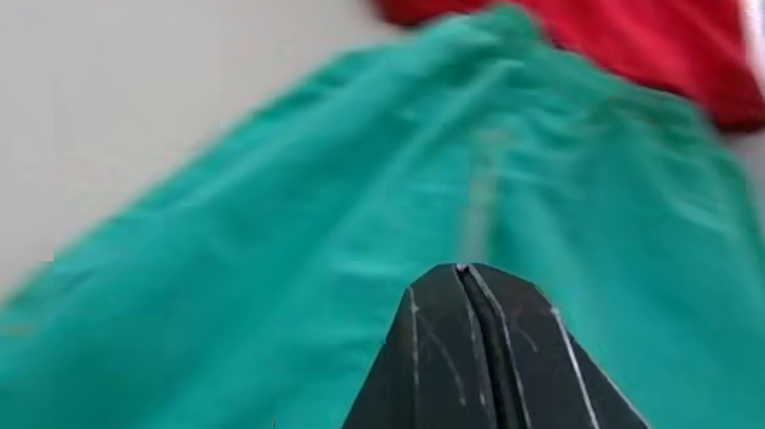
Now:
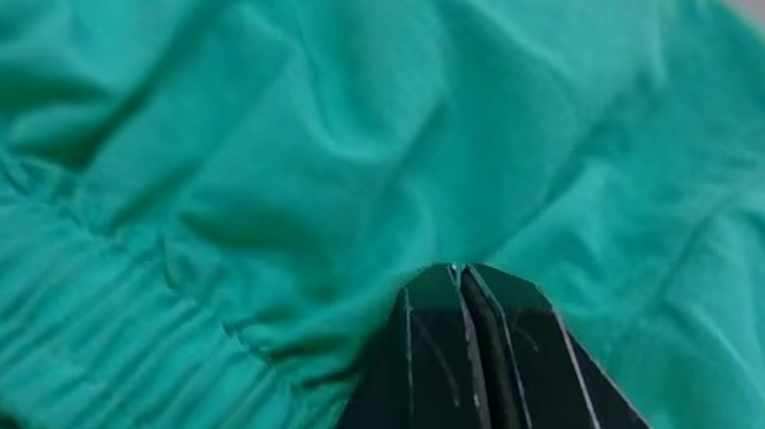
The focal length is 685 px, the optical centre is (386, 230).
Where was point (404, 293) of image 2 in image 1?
on the gripper
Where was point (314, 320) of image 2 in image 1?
out of view
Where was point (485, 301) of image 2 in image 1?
on the gripper
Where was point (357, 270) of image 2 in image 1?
out of view
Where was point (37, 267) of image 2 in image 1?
out of view
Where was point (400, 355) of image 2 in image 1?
on the gripper
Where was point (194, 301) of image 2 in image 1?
out of view
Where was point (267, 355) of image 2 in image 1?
out of view
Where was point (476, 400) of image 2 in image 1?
on the gripper
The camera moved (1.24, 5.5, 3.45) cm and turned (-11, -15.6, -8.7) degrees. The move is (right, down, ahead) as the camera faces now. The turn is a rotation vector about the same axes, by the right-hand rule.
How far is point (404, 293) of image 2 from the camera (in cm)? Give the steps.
In image 1: it moves with the camera, so can't triangulate
Depth by eye ≈ 7.4 cm
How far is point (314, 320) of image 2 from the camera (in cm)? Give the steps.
In image 1: out of view, so can't triangulate
Depth by eye ≈ 8.6 cm
